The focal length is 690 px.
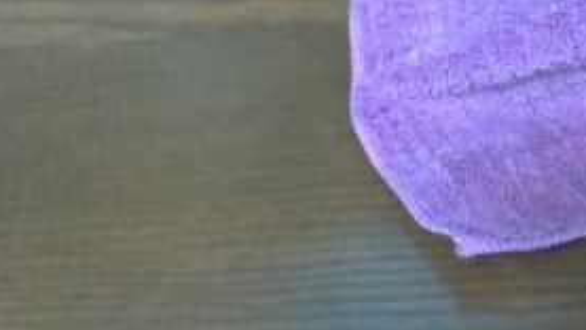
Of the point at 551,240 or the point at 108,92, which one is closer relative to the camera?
the point at 551,240

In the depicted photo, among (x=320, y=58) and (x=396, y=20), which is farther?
(x=320, y=58)

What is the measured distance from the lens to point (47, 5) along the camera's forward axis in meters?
0.335

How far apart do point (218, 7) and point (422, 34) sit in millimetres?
102

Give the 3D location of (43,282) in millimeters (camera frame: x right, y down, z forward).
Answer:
(-84, 40, 239)

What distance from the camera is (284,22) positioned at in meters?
0.305

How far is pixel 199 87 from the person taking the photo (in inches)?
11.33

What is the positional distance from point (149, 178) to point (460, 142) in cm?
11.4

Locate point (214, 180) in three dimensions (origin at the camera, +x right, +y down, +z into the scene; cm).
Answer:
(-2.8, 0.6, 25.6)

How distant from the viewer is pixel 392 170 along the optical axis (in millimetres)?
240

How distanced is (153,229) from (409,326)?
9.7cm

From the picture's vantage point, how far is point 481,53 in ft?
0.774

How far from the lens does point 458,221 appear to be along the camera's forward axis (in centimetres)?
21.7

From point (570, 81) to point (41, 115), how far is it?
204 mm

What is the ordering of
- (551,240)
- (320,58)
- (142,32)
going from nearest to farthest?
(551,240) → (320,58) → (142,32)

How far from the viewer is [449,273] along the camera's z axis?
0.715 ft

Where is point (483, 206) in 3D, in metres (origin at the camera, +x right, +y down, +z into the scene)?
(0.063, 0.014, 0.223)

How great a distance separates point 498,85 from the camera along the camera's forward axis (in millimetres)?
237

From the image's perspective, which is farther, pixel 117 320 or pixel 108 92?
pixel 108 92

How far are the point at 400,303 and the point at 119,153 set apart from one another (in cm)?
12.5

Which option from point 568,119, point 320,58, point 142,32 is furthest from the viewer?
point 142,32

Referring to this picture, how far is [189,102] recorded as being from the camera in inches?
11.15

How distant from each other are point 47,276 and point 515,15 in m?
0.181
